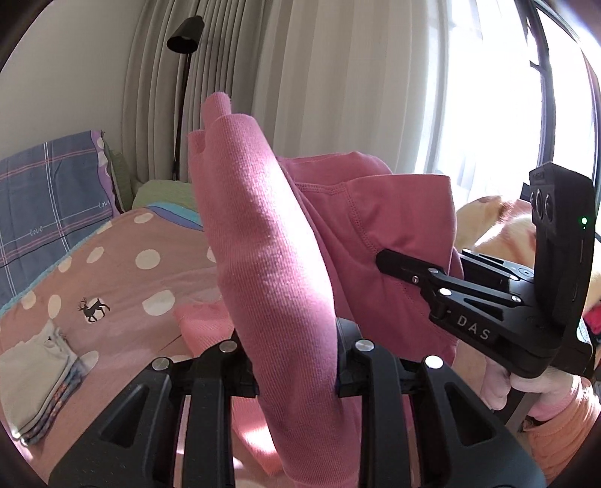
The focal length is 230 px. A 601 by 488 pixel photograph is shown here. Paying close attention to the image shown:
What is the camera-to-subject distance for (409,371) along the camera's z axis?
0.070m

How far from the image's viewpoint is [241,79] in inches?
27.30

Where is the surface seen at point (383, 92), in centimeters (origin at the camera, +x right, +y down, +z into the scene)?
(29.0, -51.6, 62.5)

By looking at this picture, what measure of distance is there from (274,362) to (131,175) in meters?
1.397

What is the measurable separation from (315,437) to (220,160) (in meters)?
0.116

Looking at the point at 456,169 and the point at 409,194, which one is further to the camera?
the point at 456,169

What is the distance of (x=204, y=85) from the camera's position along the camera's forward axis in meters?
0.720

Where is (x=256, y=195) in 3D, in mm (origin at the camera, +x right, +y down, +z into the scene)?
(-14, -17, 78)

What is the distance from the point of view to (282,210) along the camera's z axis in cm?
8.1

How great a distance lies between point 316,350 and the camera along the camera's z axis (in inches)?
2.73

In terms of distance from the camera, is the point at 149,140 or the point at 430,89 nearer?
the point at 430,89

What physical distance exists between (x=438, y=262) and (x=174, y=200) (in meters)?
0.803

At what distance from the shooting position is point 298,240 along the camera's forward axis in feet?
0.266

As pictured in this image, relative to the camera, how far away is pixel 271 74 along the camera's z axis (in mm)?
698

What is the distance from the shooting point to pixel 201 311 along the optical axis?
304 millimetres

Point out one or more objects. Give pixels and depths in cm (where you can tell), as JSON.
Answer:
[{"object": "plaid pillow", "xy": [45, 195]}, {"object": "black floor lamp", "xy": [186, 35]}, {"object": "pink garment", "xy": [262, 244], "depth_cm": 7.4}, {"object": "polka-dot bedspread", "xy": [124, 270], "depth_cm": 43.3}]

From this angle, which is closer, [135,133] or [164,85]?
[164,85]

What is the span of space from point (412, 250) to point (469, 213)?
33.8cm
